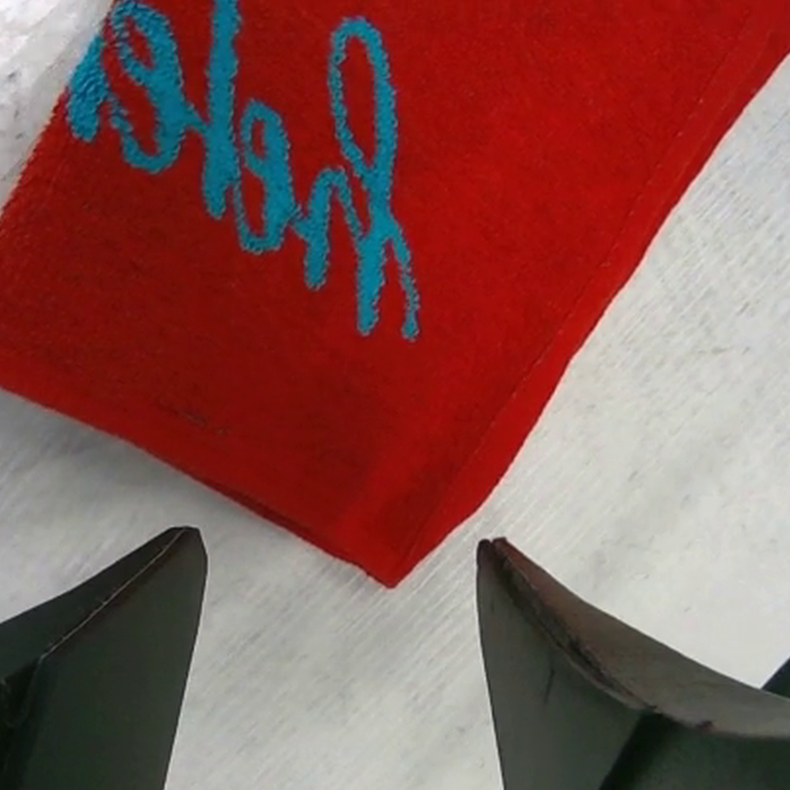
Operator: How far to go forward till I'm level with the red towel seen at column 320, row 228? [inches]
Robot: Approx. 2.2 in.
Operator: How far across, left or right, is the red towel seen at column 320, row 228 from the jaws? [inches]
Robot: Something like 0.2 in left.
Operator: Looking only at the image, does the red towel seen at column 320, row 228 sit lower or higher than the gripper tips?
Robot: The red towel seen at column 320, row 228 is higher in the image.
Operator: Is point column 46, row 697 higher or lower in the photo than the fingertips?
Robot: Point column 46, row 697 is lower in the photo.
